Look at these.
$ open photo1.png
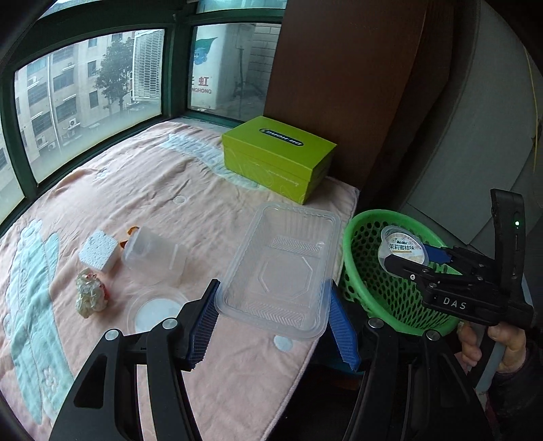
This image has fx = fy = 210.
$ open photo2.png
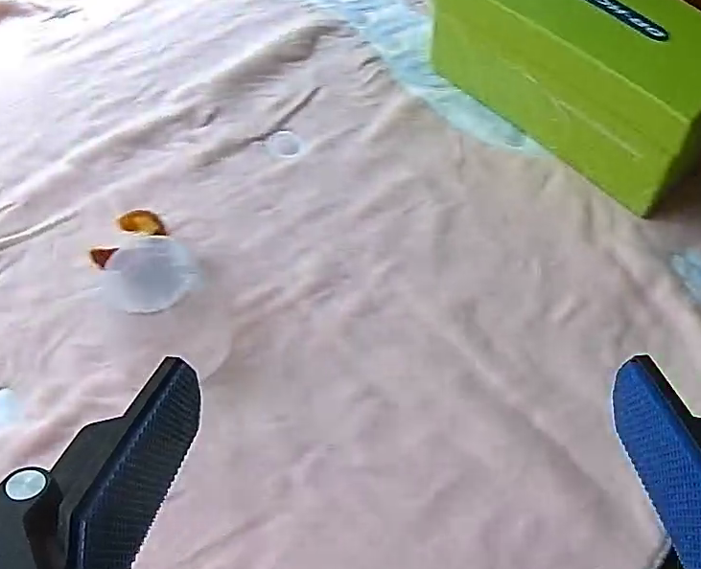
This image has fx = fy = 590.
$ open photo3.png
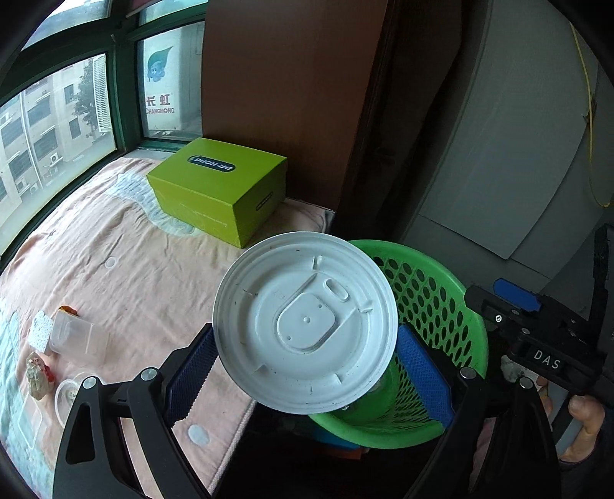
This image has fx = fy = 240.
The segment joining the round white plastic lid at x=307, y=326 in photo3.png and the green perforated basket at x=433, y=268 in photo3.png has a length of 0.27 m.
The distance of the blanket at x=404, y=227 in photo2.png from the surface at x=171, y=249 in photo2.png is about 0.13 m.
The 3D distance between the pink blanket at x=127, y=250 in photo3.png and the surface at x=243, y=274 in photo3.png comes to 0.33 m.
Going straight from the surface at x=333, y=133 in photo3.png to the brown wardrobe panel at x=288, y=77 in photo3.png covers 0.12 m.
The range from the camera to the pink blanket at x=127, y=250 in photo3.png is 0.32 m.
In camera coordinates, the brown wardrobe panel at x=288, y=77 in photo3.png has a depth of 0.28 m.
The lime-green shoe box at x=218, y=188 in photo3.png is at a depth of 0.29 m.
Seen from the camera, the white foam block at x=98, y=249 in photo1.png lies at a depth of 0.23 m.
